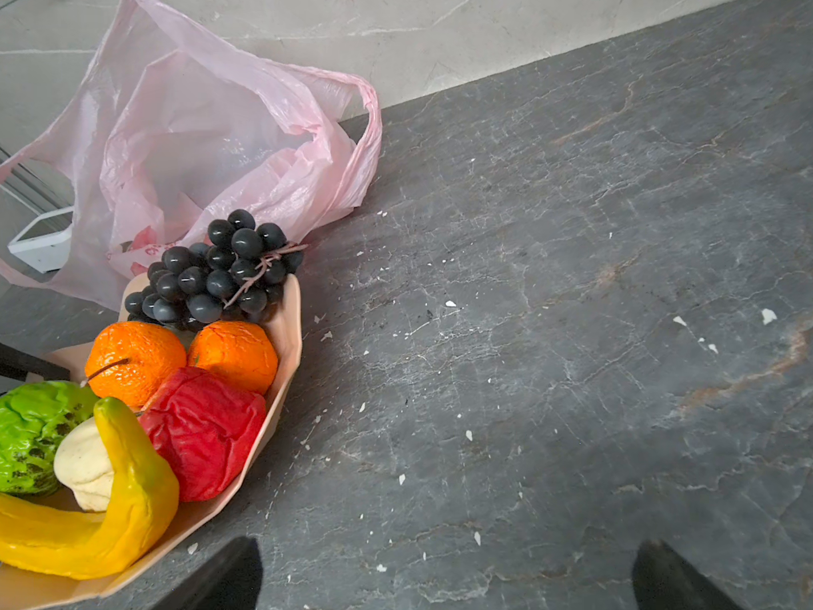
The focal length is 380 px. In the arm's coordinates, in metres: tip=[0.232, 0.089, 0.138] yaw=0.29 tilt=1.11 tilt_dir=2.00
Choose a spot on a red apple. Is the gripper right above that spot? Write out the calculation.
Red apple: pixel (203, 428)
Going straight down, the gripper lands at: (516, 592)
Offset right in the picture ~ -0.161 m
Offset up in the picture ~ 0.076 m
Picture right, in the arm's axes = (cos(yaw), sin(yaw)) = (cos(0.29), sin(0.29)) = (0.958, 0.286)
Picture up, in the arm's axes = (-sin(yaw), cos(yaw)) = (-0.286, 0.958)
Move = offset right * picture right + offset up * picture up = -0.161 * (0.958, 0.286) + 0.076 * (-0.286, 0.958) = (-0.176, 0.027) m
New position = tip + move = (0.232, 0.089) + (-0.176, 0.027) = (0.056, 0.116) m
Length of the move = sqrt((-0.176)**2 + 0.027**2) = 0.178 m
Lined up (within 0.02 m)? 0.178 >= 0.02, so no
